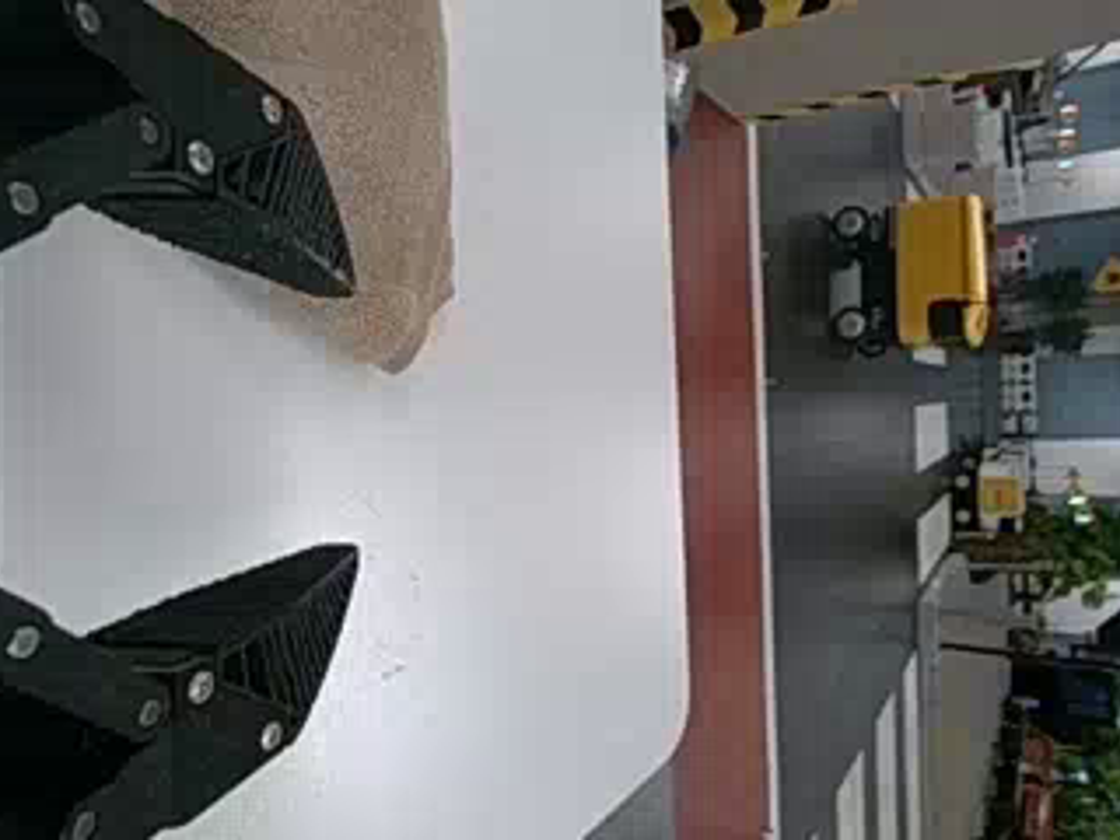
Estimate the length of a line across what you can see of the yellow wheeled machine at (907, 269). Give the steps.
Actual size ≈ 72.7 cm
Edges: (904, 203), (911, 346)
Apparent size = sqrt((911 - 904)^2 + (346 - 203)^2) = 143 px
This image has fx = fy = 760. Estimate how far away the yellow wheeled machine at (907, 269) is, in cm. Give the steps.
Depth = focal length * actual size / apparent size = 760 * 72.7 / 143 = 386.4 cm
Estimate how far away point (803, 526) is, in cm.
361.0
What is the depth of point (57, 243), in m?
0.214
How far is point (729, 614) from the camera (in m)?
2.780
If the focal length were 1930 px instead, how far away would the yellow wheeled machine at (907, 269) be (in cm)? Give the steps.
Depth = focal length * actual size / apparent size = 1930 * 72.7 / 143 = 981.2 cm
